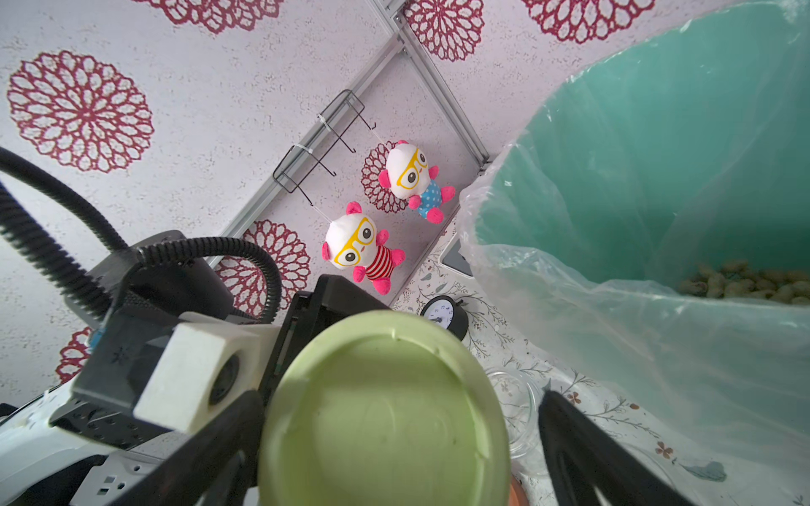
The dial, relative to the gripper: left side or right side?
Right
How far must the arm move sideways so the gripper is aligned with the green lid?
Left: 6 millimeters
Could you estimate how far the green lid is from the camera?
89 millimeters
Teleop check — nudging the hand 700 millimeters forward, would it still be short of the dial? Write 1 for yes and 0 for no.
0
